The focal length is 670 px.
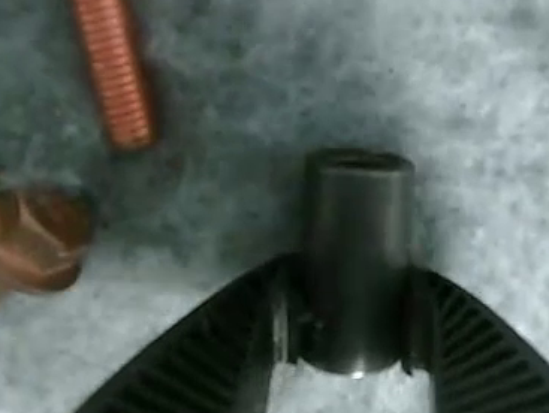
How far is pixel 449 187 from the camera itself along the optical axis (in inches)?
4.33

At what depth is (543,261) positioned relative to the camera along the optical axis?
112 millimetres

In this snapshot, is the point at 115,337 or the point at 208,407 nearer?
the point at 208,407

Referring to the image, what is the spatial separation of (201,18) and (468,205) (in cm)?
5.3

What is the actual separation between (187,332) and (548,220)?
6.1 cm

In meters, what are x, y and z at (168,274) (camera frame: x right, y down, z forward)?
(-0.018, 0.012, 0.121)

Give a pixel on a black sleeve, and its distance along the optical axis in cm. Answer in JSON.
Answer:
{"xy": [358, 210], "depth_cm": 10.1}

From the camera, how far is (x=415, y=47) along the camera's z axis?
0.342ft

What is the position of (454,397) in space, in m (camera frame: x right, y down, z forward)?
(0.024, 0.026, 0.091)

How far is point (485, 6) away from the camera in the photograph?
101 millimetres

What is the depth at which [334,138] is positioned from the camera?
110 millimetres

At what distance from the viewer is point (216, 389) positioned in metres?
0.094

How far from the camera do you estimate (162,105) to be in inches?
4.42

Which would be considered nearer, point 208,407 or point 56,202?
point 208,407

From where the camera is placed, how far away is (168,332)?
10.1 cm

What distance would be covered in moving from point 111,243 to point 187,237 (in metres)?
0.013

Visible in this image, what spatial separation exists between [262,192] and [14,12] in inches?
1.91
